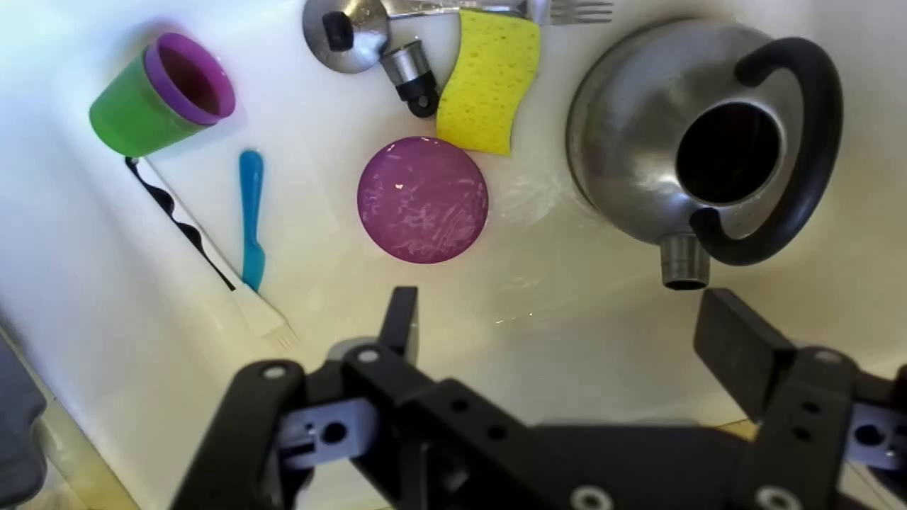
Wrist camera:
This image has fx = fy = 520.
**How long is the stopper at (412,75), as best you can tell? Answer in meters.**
Roughly 0.064 meters at its longest.

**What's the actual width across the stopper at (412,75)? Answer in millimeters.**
Best guess: 35 millimeters.

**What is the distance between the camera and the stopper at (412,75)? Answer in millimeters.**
448 millimeters from the camera.

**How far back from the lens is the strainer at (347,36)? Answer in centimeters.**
Roughly 42.7 centimeters from the viewpoint.

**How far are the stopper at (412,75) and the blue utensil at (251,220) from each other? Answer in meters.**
0.222 meters or so.

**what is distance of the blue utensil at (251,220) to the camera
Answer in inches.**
I'd say 20.7 inches.

